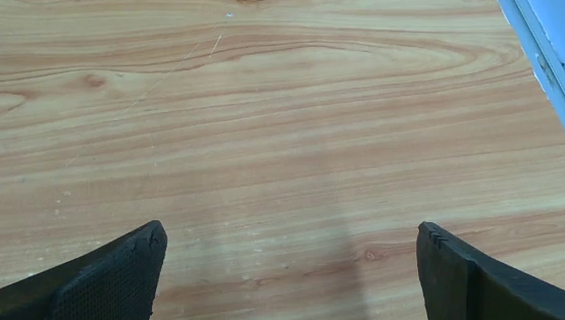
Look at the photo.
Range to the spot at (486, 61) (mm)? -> 271 mm.
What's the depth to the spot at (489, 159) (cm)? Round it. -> 24 cm.
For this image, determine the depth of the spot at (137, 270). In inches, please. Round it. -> 5 in.
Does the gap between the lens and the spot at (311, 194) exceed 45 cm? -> No.
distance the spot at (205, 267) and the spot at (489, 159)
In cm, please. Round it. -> 16 cm.
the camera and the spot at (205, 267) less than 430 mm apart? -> Yes.
